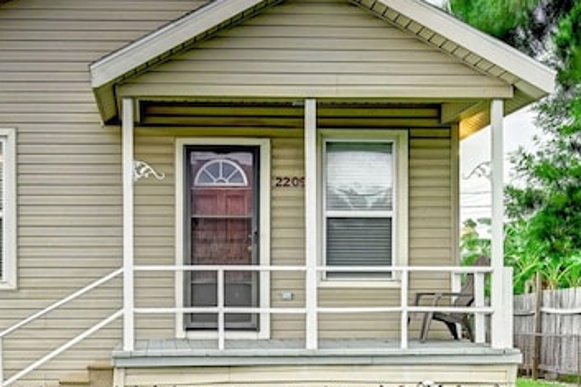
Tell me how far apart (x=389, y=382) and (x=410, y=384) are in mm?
188

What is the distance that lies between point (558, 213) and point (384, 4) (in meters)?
4.18

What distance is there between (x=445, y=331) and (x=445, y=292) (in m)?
0.41

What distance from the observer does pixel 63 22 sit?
25.9 ft

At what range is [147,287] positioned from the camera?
25.3ft

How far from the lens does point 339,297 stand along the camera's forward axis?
7.87 meters

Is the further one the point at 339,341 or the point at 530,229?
the point at 530,229

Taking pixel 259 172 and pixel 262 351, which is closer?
pixel 262 351

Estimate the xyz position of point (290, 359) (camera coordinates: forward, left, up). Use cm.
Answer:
(658, 0, -143)

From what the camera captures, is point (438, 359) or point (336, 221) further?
point (336, 221)

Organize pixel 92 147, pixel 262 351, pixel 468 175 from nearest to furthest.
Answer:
pixel 262 351, pixel 92 147, pixel 468 175

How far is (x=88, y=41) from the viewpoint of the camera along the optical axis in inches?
311

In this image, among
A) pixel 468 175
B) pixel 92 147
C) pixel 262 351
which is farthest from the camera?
pixel 468 175

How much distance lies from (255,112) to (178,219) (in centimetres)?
135

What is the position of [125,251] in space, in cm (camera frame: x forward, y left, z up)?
(649, 142, -50)

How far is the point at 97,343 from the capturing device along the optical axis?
7.63m

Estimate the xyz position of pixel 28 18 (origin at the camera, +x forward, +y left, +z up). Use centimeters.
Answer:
(784, 274, 183)

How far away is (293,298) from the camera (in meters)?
7.84

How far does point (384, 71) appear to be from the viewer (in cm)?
674

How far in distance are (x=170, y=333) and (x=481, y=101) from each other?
12.3ft

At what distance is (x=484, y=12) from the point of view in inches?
364

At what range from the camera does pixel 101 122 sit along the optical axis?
7.77m

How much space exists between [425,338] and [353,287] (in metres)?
0.87
